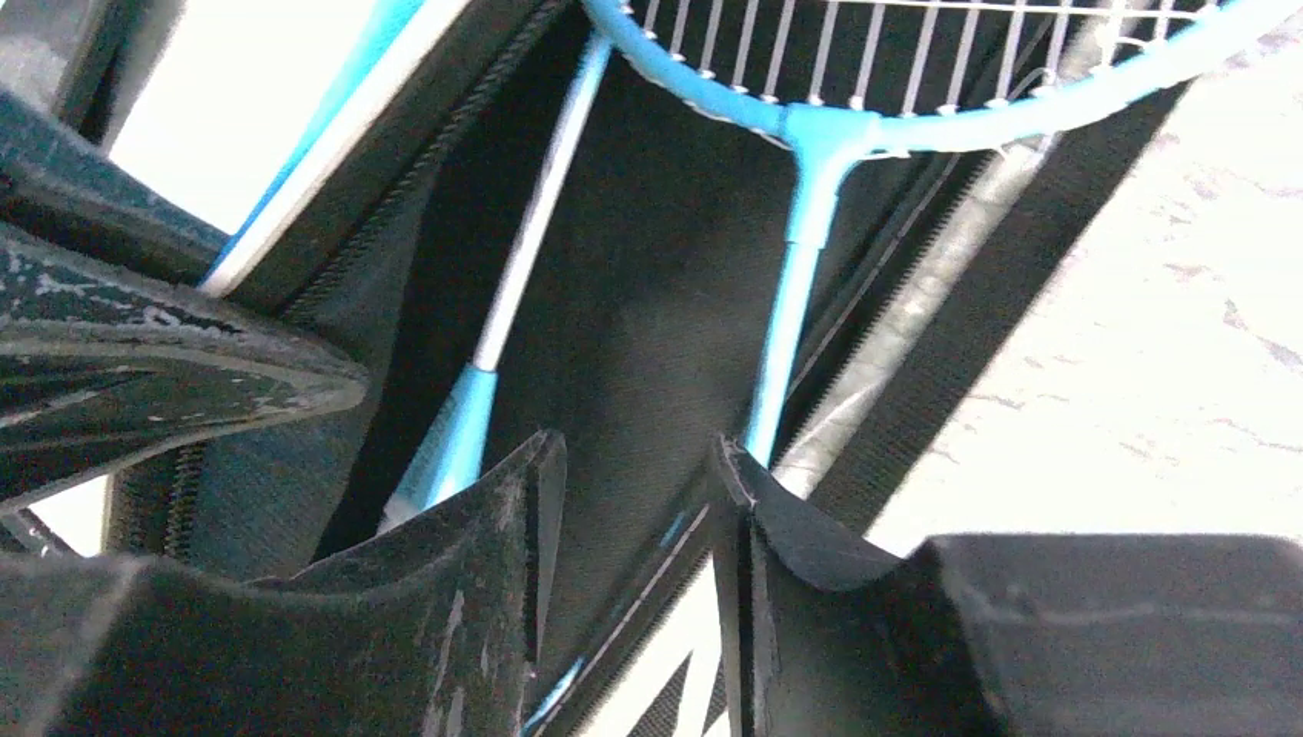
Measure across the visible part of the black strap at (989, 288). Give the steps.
Real span ≈ 1.8 cm
Edge pixels: (965, 271), (1023, 314)
Apparent span = √((1023 − 965)² + (314 − 271)²) = 72 px
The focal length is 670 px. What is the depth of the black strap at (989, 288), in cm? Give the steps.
Depth = focal length × real span / apparent span = 670 × 1.8 / 72 = 16.8 cm
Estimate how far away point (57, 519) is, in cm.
30.7
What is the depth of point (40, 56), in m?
0.27
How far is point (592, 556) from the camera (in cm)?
21.8
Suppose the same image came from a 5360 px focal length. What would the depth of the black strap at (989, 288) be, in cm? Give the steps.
Depth = focal length × real span / apparent span = 5360 × 1.8 / 72 = 134.0 cm
